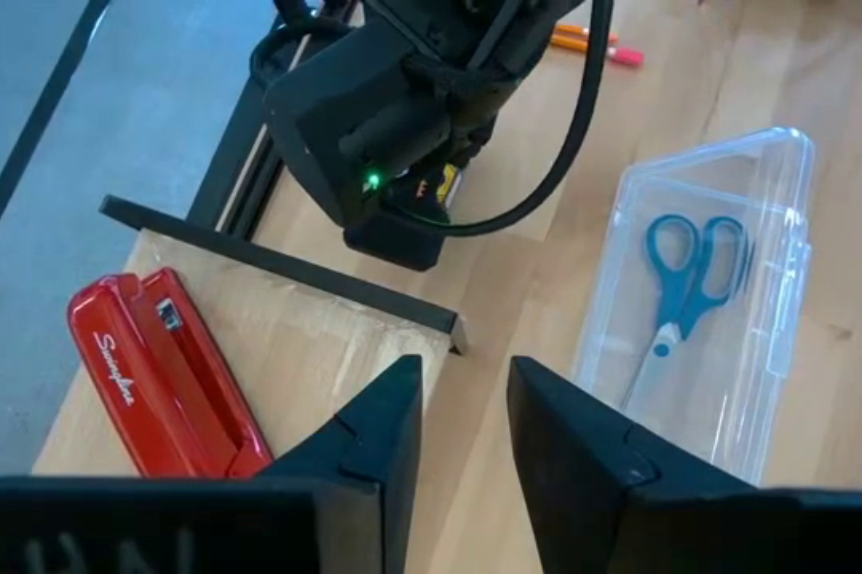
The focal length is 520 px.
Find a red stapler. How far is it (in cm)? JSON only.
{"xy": [168, 373], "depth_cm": 23.5}
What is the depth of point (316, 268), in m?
0.25
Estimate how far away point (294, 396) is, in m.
0.27
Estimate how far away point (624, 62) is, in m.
0.45
